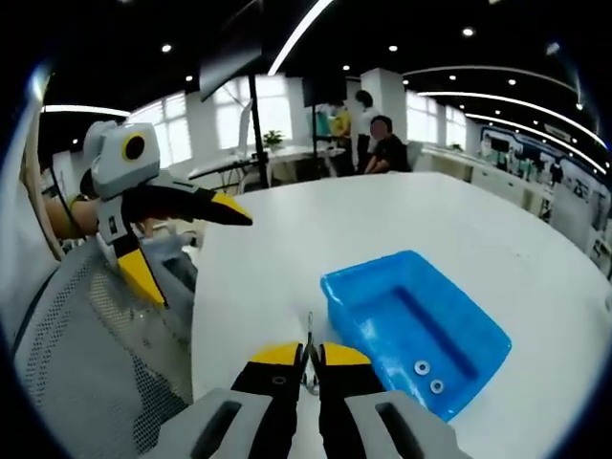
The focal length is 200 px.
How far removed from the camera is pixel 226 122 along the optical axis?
3078 millimetres

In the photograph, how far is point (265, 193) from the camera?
650 millimetres

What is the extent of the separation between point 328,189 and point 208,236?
39.5 centimetres

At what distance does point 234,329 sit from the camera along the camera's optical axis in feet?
0.674

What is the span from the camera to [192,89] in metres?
2.525

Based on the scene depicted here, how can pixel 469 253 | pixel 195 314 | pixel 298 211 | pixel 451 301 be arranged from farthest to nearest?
pixel 298 211
pixel 469 253
pixel 195 314
pixel 451 301

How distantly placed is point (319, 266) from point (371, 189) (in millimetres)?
425

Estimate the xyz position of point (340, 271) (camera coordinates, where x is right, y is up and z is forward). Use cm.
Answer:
(3.2, -2.7, 20.3)

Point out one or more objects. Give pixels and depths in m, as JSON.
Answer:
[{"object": "container", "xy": [421, 320], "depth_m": 0.190}]

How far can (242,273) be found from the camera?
11.64 inches

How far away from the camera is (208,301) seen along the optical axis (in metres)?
0.243

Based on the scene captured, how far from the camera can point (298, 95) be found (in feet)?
10.612

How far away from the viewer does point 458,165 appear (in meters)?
2.486

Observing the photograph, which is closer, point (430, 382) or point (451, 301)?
point (430, 382)

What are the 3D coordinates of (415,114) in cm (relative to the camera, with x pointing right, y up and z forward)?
(249.6, 306.8, 354.3)

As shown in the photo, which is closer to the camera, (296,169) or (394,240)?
(394,240)

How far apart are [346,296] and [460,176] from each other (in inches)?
144.92

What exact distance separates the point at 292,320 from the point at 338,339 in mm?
56
